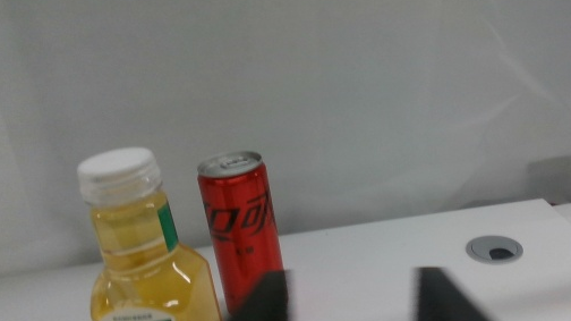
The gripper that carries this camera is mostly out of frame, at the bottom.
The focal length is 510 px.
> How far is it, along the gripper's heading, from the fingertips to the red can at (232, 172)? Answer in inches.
11.2 in
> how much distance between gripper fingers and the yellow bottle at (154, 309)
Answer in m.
0.195 m
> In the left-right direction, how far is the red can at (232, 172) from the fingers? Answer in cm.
9.0 cm left
